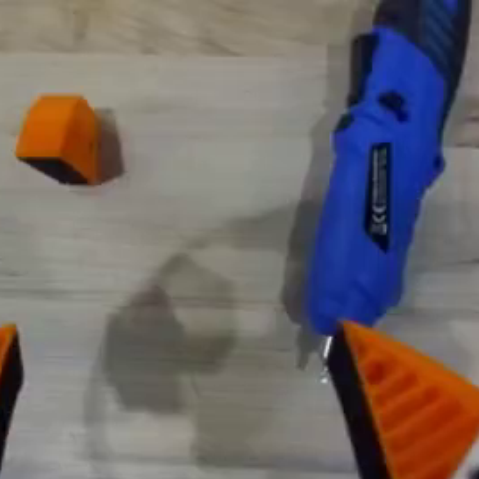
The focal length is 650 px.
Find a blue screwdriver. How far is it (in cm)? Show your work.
Pixel: (410, 54)
Edges: (335, 155), (436, 176)
Size in pixels = √((436 − 335)² + (176 − 155)²) = 103 px
Physical size ≈ 5.0 cm
Distance = focal length × physical size ÷ size in pixels = 650 × 5.0 ÷ 103 = 31.6 cm
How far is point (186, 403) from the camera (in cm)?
36.4
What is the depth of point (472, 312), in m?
0.348
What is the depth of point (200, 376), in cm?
36.2
